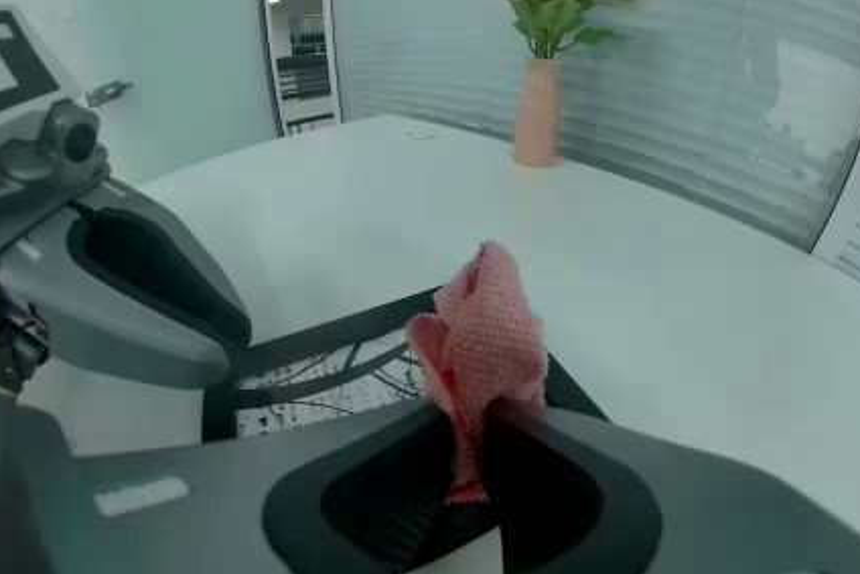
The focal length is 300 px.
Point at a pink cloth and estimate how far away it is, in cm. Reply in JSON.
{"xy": [481, 349], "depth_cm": 9.9}
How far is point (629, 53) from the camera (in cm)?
30.7
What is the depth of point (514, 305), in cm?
10.2
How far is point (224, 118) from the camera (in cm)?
123.8
